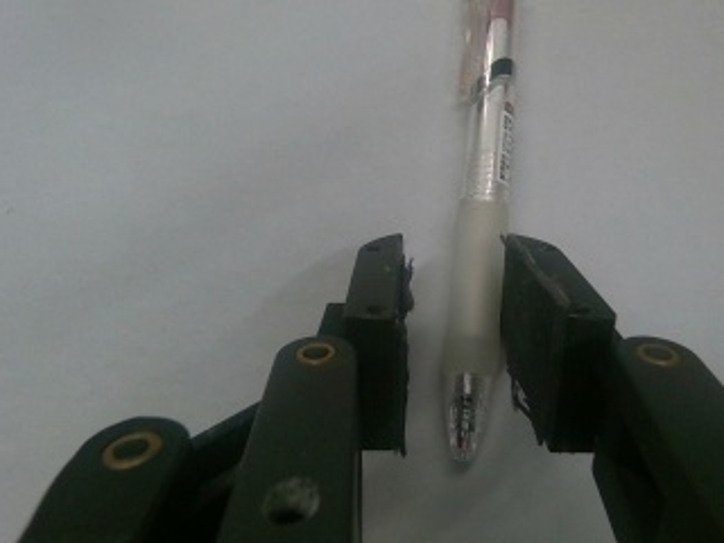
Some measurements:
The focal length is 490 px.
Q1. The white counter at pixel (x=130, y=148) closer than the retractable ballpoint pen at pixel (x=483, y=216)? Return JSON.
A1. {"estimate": false}

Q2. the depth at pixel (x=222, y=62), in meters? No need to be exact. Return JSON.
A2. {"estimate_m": 0.14}

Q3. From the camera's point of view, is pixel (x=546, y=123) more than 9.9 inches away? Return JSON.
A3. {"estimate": false}

